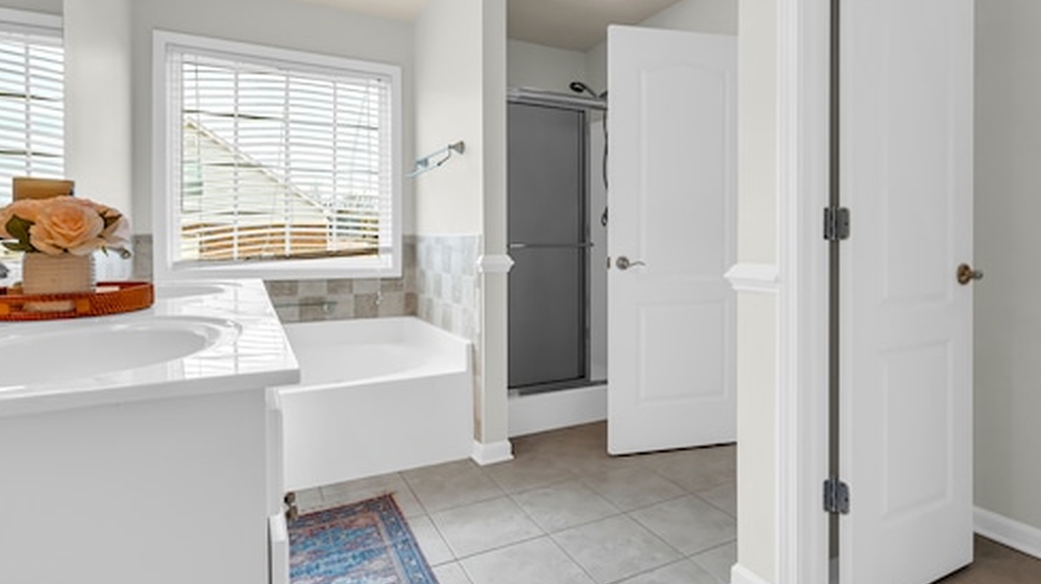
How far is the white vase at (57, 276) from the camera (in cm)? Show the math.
Edge pixels: (21, 273), (94, 273)
Actual span ≈ 15.1 cm
Apparent span = 94 - 21 = 73 px
Focal length ≈ 580 px
Distance = focal length × actual span / apparent span = 580 × 15.1 / 73 = 120.0 cm
